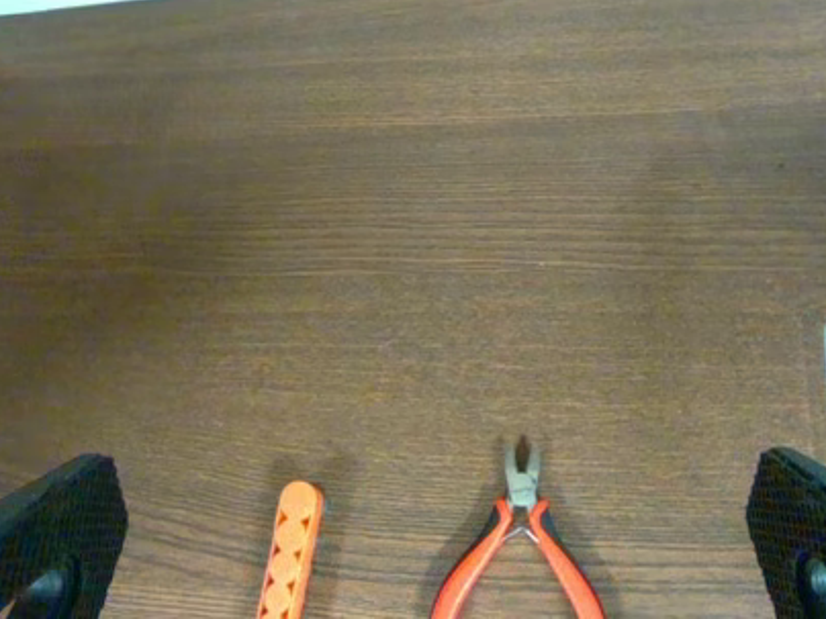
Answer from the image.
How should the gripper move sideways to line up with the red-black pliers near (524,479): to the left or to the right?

right

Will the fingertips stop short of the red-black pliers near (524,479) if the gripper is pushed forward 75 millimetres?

yes

